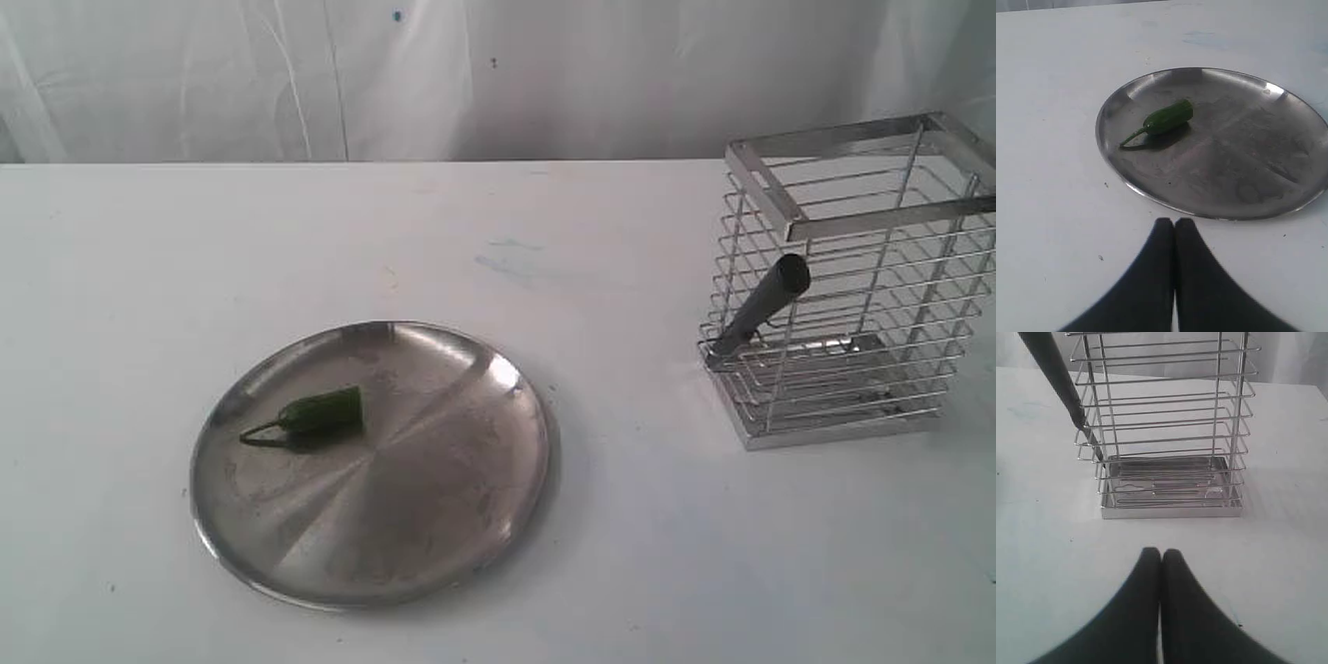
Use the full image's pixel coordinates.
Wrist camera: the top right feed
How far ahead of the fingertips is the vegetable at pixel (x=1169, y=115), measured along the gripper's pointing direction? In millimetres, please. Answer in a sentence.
Only counting the approach direction, the vegetable at pixel (x=1169, y=115) is forward of the fingertip plane by 255 mm.

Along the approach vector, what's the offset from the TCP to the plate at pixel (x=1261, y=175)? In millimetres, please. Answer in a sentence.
The approach-axis offset between the TCP and the plate at pixel (x=1261, y=175) is 204 mm.

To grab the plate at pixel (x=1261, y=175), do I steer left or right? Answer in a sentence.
Compared with the jaws, the plate at pixel (x=1261, y=175) is off to the right.

